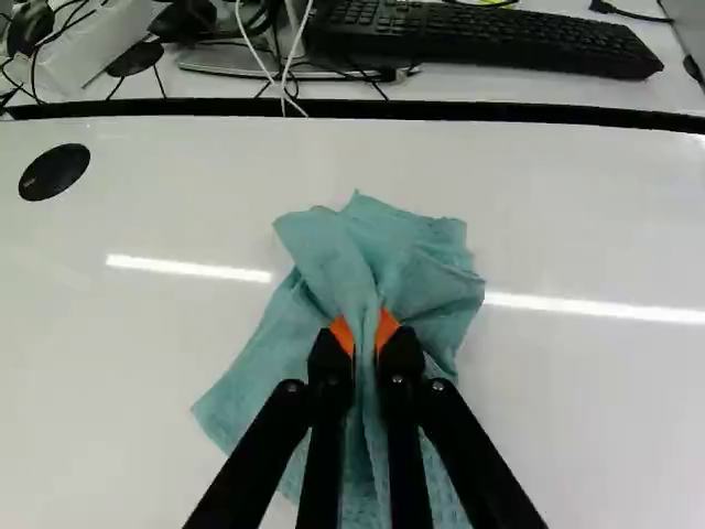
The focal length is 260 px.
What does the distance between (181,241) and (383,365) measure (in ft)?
0.784

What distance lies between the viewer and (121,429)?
0.188m

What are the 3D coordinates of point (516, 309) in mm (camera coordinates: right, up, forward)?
(125, -27, 213)

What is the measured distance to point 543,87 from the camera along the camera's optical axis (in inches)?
12.45

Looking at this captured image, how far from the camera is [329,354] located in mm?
121

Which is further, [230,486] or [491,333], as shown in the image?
[491,333]

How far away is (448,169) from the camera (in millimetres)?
273

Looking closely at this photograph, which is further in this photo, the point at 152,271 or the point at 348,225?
the point at 152,271

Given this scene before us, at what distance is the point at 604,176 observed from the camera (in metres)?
0.262

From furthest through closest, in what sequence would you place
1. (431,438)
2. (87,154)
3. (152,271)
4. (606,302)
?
(87,154) → (152,271) → (606,302) → (431,438)

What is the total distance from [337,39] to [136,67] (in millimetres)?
305

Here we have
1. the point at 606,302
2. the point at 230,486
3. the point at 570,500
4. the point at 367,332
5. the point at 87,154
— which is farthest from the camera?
the point at 87,154

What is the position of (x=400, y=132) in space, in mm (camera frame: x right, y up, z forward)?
(43, 161, 296)

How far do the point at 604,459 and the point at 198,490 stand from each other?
0.272m

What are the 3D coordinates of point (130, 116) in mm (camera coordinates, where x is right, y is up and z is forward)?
(-303, 208, 335)

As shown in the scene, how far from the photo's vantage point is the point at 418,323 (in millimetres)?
184

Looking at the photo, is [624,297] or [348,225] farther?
[624,297]

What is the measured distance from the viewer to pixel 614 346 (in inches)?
7.81

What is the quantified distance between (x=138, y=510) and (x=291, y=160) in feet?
1.033

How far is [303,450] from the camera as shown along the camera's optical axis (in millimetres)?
146

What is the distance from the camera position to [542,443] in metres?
0.176

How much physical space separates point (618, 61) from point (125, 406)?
61.4cm

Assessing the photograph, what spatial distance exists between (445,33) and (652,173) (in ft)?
0.913
